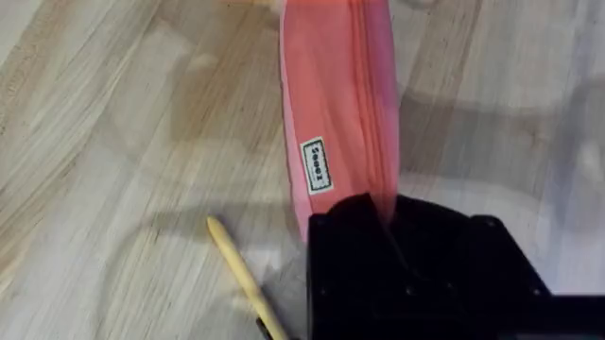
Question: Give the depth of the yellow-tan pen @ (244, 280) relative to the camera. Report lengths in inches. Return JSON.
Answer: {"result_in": 9.9}

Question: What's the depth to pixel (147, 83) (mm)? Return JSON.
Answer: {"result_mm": 286}

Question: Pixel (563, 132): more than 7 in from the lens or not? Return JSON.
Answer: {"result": true}

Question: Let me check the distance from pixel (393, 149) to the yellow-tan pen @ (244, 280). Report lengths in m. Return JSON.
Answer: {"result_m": 0.144}

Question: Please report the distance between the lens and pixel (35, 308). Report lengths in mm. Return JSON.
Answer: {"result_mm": 244}

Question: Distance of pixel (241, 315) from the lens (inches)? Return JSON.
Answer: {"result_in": 9.9}

